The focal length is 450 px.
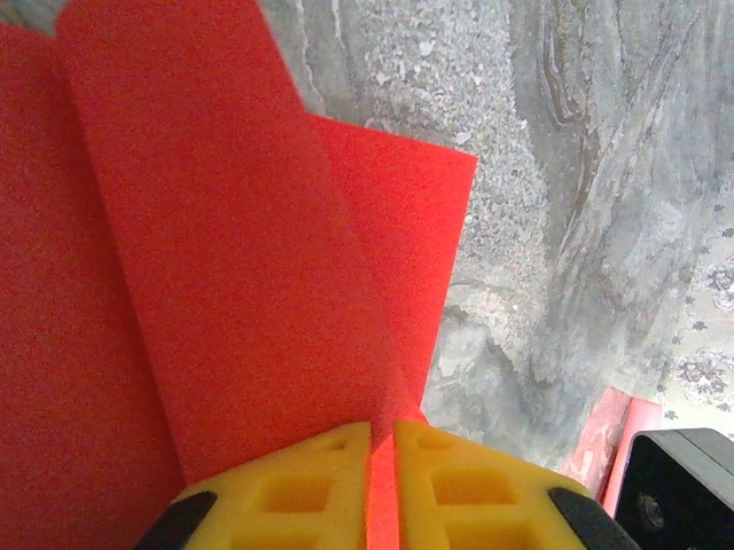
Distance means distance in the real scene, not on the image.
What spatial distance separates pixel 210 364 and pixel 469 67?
0.081m

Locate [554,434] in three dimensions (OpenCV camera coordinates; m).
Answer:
(0.091, 0.080, 0.225)

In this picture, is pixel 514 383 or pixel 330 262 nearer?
pixel 330 262

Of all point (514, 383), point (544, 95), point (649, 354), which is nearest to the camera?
point (544, 95)

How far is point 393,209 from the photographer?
8.5 cm

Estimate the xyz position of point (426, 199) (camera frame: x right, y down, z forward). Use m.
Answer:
(0.011, -0.015, 0.091)

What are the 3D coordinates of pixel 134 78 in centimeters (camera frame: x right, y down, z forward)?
(-2.6, -2.1, 4.8)

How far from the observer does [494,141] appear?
0.113 metres

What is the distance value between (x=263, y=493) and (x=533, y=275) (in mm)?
117

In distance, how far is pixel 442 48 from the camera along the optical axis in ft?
0.295

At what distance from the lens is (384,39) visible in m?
0.078

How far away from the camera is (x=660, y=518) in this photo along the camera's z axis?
0.122 meters

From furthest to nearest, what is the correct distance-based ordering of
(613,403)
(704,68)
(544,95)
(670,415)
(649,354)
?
1. (670,415)
2. (649,354)
3. (613,403)
4. (704,68)
5. (544,95)

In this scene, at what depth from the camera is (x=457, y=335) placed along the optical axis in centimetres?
12.4

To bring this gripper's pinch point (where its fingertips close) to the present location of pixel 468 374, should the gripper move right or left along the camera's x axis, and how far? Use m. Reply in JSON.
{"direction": "right", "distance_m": 0.028}

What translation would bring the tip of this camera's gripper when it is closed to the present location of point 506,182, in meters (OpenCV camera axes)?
(0.035, -0.060, 0.030)

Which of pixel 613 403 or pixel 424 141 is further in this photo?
pixel 613 403

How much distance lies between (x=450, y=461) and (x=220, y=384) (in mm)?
37

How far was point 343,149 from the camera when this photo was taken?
75mm

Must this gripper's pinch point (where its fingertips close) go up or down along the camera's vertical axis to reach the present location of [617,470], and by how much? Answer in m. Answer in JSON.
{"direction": "down", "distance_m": 0.124}

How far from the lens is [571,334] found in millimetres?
202

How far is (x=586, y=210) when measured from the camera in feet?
0.576

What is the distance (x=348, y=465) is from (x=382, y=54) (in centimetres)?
7.0

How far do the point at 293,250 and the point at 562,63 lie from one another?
109 mm

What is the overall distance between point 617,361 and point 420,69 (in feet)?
0.893

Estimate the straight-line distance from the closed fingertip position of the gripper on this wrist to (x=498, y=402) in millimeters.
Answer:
79

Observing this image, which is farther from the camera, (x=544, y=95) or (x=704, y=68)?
(x=704, y=68)
